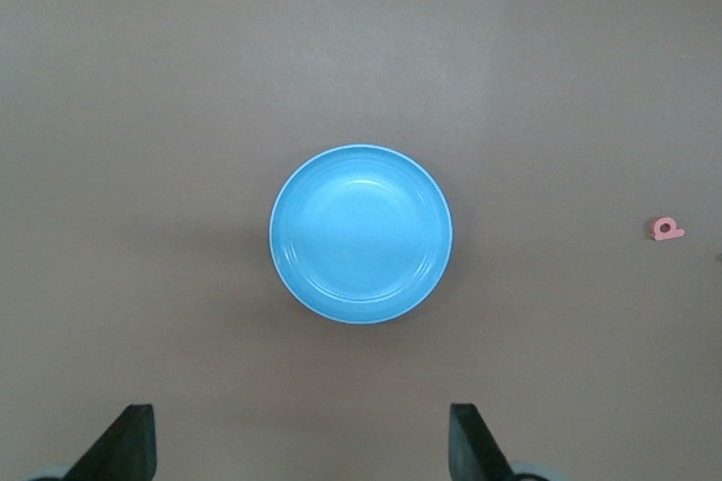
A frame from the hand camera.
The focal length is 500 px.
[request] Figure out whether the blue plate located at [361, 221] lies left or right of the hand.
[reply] In this image, the blue plate located at [361, 221] sits on the gripper's right.
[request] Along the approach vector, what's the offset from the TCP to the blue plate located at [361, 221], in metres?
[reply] In the gripper's forward direction, the gap from the tips to the blue plate located at [361, 221] measures 0.399 metres.
